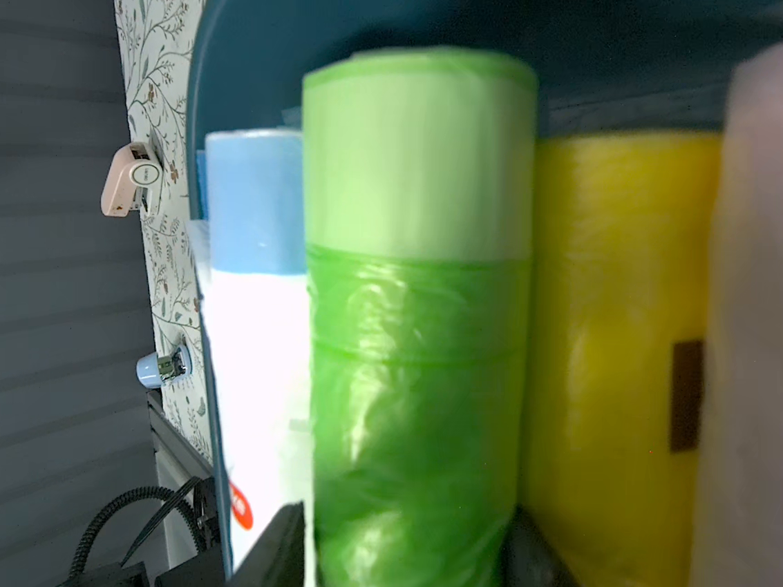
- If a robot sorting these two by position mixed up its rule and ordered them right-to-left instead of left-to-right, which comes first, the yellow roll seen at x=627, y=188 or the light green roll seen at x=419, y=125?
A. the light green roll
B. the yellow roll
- B
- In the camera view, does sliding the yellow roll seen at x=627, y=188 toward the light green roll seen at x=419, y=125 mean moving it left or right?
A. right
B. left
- B
